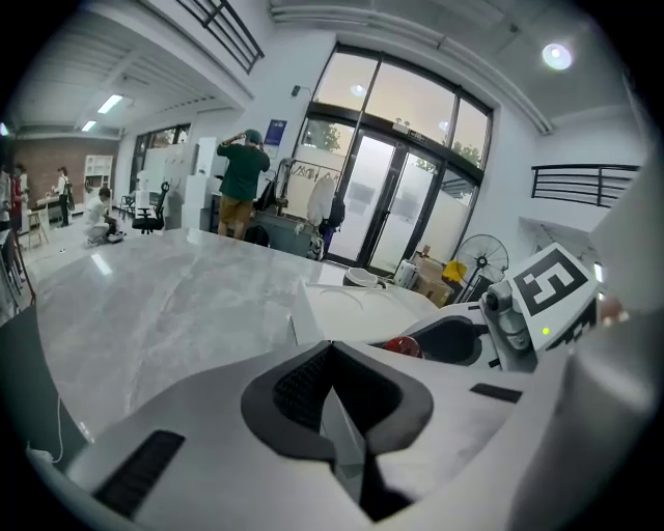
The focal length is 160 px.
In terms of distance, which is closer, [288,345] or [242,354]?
[242,354]

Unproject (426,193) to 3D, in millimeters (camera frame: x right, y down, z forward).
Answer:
(1771, -1346, 2496)

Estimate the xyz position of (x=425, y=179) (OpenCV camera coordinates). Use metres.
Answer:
(1.736, -1.582, 2.418)

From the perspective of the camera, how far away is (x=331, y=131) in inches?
89.41

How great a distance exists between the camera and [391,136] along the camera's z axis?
2.210 m

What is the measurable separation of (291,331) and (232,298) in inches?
5.60

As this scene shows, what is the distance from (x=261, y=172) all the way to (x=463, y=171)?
3.758 m

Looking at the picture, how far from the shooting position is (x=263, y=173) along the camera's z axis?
2.286m

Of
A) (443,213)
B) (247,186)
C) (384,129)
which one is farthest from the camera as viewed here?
(443,213)

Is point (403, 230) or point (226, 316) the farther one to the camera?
point (403, 230)

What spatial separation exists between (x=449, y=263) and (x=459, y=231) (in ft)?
2.547

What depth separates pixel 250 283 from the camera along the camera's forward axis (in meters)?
0.359

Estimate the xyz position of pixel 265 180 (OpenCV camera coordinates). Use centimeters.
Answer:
(-109.8, -141.5, 231.3)

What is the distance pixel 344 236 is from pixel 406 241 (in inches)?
46.60

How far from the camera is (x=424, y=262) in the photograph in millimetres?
2428

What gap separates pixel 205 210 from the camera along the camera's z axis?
7.072 ft

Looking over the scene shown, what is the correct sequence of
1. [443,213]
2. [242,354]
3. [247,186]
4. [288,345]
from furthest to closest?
[443,213]
[247,186]
[288,345]
[242,354]

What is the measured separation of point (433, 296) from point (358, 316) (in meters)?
2.515

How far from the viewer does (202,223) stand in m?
2.204

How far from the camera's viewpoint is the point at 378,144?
2295 mm

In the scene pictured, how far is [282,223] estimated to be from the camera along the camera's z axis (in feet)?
7.050

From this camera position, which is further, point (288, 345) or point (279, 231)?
point (279, 231)

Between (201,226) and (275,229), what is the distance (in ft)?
4.644
